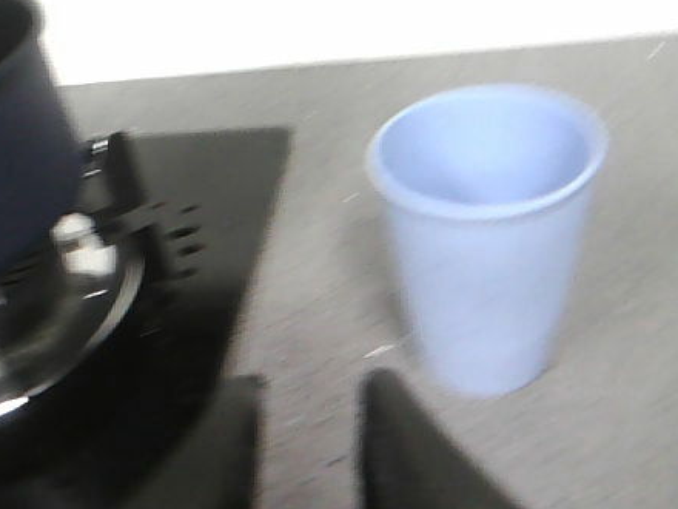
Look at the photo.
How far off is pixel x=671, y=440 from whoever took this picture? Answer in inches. 11.5 inches
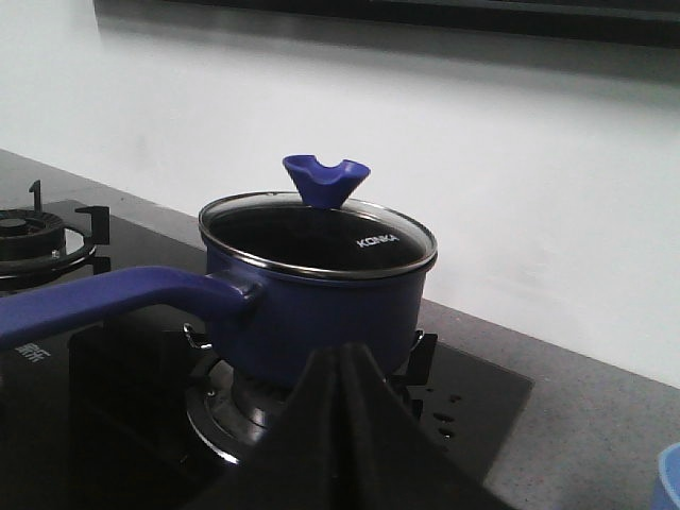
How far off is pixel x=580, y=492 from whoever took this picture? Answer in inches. 14.6 inches
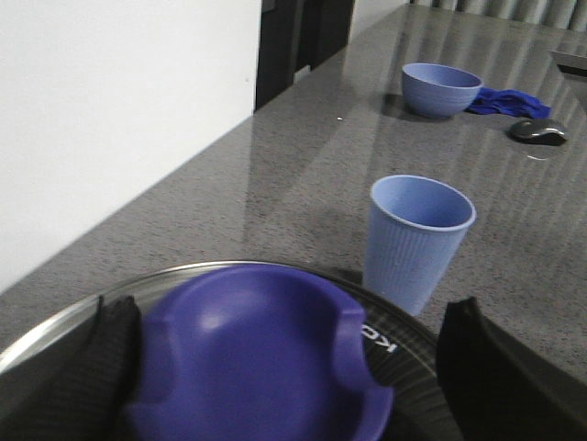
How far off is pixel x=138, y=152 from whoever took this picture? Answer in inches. 19.3 inches
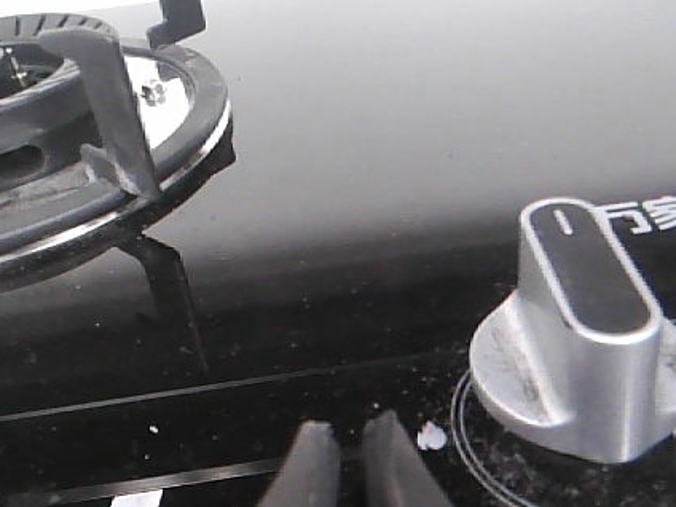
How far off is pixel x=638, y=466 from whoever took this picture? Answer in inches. 6.2 inches
